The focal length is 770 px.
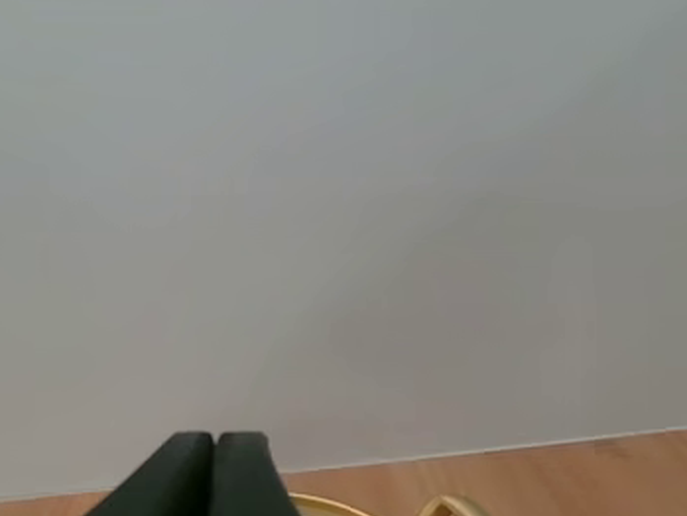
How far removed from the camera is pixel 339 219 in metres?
0.414

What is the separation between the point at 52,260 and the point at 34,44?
113 mm

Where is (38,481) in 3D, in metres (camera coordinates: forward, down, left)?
(0.454, 0.136, 0.186)

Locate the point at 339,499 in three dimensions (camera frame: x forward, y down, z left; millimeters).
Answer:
(439, 139, 3)

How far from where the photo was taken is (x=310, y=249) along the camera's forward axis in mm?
418

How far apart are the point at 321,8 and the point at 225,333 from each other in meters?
0.183

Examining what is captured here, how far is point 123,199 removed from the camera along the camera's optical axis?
39.7 centimetres

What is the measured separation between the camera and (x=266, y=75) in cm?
38.3

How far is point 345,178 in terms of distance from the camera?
1.332ft

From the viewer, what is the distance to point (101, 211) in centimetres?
39.8

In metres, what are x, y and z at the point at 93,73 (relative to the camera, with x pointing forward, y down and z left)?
(0.373, -0.091, 0.124)

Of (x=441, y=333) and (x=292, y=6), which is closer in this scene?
(x=292, y=6)

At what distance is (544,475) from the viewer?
0.449 meters

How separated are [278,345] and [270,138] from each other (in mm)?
119

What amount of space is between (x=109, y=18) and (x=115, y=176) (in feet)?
0.257

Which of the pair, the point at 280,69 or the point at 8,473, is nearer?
the point at 280,69

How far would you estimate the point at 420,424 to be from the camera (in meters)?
0.464

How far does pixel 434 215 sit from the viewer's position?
0.419 m

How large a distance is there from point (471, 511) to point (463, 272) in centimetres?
17.4

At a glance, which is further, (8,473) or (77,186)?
(8,473)

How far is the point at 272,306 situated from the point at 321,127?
0.340 ft
